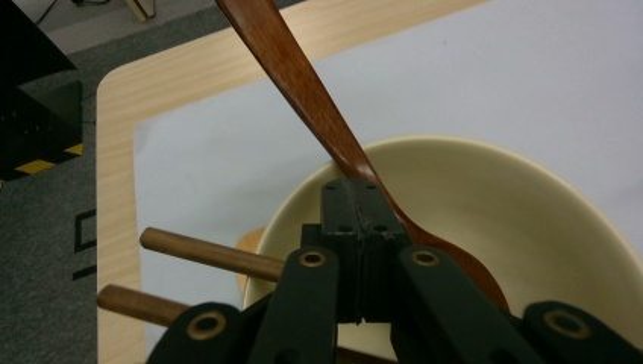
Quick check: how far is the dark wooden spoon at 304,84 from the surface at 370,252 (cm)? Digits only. 7
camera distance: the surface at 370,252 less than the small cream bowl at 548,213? yes
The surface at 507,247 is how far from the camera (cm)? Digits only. 14
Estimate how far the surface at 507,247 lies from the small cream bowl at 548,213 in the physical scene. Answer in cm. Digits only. 3
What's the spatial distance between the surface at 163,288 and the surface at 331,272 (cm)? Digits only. 15
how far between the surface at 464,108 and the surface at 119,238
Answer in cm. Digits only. 24
